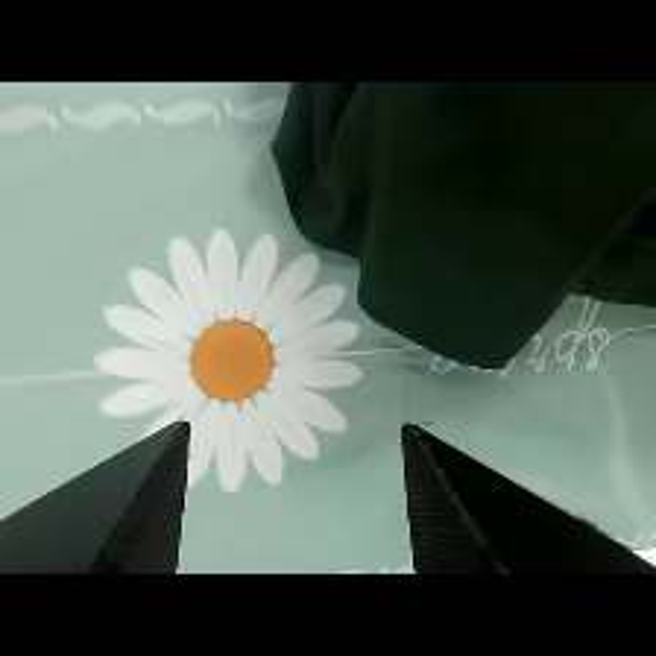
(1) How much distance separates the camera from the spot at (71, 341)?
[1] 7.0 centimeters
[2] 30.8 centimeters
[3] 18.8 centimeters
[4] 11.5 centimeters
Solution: [2]
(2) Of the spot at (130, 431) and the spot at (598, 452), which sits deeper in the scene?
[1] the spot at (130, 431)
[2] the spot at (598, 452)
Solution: [2]
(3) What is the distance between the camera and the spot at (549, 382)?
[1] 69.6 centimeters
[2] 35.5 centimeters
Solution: [2]
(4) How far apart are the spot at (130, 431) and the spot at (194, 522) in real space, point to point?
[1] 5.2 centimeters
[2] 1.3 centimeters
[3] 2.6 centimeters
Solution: [1]
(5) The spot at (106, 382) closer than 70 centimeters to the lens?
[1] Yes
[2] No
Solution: [1]
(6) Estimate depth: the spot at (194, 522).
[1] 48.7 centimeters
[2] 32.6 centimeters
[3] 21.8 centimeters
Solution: [2]
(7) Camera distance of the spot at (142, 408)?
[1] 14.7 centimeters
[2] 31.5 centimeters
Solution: [2]
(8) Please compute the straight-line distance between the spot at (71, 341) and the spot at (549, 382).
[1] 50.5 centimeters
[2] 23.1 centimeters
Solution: [2]
